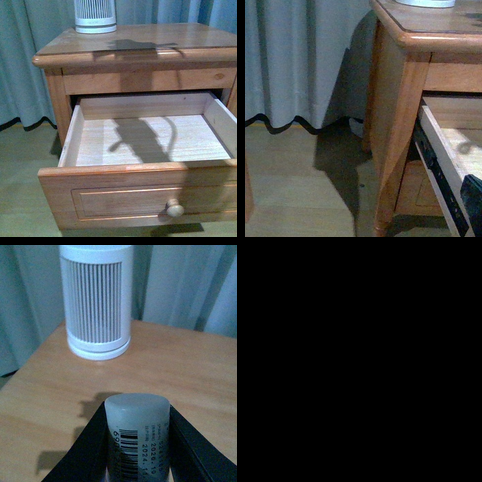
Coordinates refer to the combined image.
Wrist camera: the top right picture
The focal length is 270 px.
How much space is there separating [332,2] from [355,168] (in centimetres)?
50.7

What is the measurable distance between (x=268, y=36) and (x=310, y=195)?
19.57 inches

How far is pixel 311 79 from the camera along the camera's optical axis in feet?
3.039

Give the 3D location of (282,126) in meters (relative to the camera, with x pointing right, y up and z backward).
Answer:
(-0.308, -0.029, -1.013)

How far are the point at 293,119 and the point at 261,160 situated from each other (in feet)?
0.766

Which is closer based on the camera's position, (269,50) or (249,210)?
(249,210)

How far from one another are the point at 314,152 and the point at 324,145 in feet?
0.190

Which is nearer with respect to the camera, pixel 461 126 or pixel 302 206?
pixel 461 126

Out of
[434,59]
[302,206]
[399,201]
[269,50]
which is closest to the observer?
[434,59]

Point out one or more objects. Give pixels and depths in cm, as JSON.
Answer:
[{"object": "nightstand", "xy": [409, 35], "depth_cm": 39.2}, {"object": "wood floor", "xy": [300, 212], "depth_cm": 68.8}]

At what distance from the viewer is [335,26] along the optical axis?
32.36 inches

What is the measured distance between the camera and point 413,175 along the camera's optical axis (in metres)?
0.545

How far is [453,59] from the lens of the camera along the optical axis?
42.5cm

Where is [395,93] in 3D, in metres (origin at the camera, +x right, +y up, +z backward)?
(0.052, 0.042, -0.470)

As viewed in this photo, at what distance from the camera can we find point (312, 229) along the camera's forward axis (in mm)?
648

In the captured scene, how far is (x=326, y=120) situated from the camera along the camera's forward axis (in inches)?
39.73

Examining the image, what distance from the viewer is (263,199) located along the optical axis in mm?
713

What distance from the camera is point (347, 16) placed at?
0.823 metres
